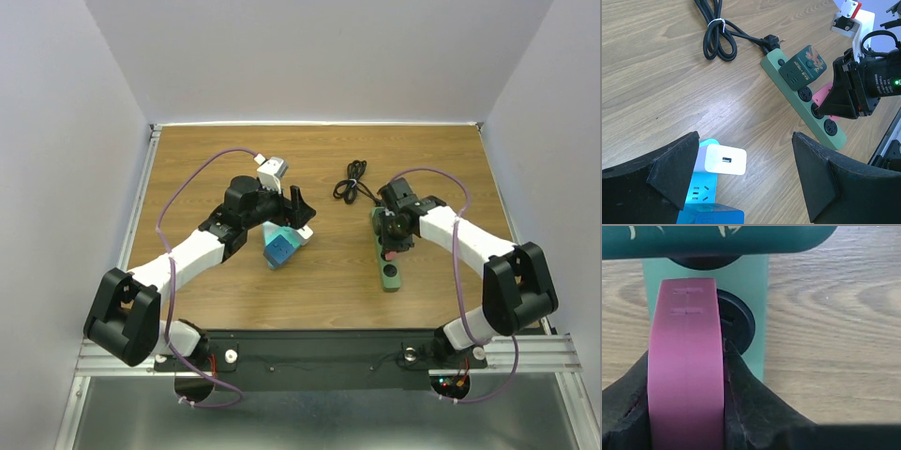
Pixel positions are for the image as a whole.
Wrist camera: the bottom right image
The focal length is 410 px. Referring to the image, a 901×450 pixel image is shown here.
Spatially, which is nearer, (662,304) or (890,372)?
(662,304)

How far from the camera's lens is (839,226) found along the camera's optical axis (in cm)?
16.9

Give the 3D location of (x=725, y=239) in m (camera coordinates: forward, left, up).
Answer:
(0.073, 0.005, 0.018)

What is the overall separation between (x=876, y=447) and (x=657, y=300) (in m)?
0.086

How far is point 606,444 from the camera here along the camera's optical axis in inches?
2.52

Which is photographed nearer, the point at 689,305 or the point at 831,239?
the point at 689,305

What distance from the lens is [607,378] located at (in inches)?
8.49

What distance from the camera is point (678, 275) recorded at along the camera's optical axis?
0.150 meters

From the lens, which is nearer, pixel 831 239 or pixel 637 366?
pixel 637 366

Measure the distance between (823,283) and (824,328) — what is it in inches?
0.99

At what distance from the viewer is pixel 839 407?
23.6 cm

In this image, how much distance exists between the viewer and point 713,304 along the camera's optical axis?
0.365 feet

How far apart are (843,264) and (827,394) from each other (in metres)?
0.078

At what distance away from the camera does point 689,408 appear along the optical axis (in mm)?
92

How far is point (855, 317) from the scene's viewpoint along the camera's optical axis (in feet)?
0.650

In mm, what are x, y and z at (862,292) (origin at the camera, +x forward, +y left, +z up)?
(190, -50, 21)
